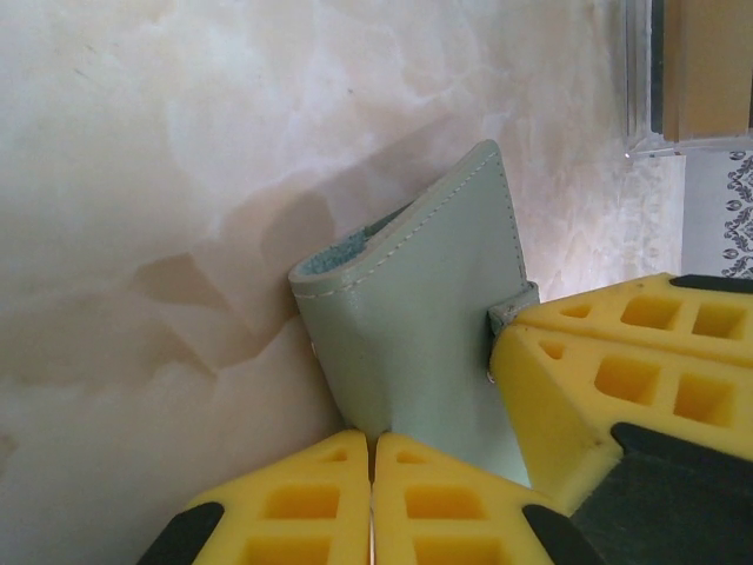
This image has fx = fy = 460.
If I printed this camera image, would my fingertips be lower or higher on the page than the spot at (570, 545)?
Higher

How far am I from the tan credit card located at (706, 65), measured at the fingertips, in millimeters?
About 284 mm

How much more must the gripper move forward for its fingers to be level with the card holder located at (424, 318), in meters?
About 0.011 m

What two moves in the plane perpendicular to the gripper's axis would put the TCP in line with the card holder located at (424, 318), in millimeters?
Right: 10 mm, then up: 26 mm

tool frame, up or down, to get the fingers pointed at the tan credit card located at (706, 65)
Up

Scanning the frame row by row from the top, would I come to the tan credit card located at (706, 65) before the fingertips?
Yes

